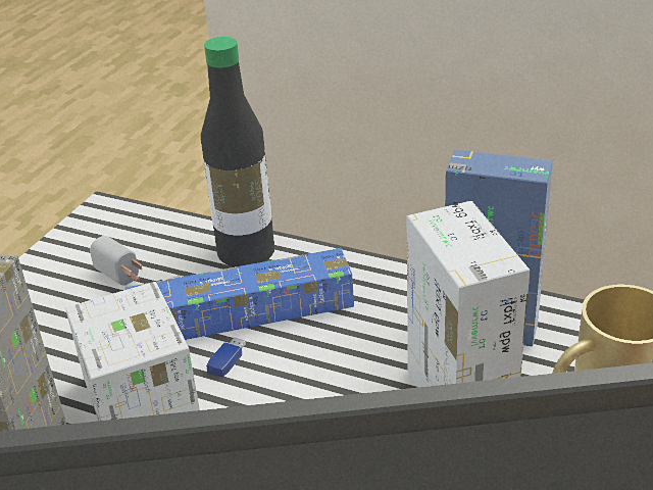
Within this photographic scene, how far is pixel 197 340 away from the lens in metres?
0.93

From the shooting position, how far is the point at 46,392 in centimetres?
75.7

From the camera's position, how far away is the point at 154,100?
110.26 inches

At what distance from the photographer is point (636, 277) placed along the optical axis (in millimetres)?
1254

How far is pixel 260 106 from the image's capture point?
4.454ft

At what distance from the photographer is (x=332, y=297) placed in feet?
3.09

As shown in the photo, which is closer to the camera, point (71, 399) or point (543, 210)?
point (543, 210)

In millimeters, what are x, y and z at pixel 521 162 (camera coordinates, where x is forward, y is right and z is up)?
(819, 162, 68)

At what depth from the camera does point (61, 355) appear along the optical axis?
0.92 metres

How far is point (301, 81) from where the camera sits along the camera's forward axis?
1306 millimetres

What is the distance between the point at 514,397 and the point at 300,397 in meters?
0.60

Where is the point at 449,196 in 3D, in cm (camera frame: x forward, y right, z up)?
(82.8, 10.3, 4.0)

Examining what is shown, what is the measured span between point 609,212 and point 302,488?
101.3 centimetres

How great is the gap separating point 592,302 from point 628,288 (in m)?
0.03

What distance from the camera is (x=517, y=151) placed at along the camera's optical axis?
4.022 ft

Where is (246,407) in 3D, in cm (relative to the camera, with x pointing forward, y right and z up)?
(26.6, -2.1, -4.3)

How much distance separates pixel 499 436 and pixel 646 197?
980 millimetres

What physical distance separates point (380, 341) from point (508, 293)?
21.3 cm

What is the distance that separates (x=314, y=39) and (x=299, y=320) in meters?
0.46
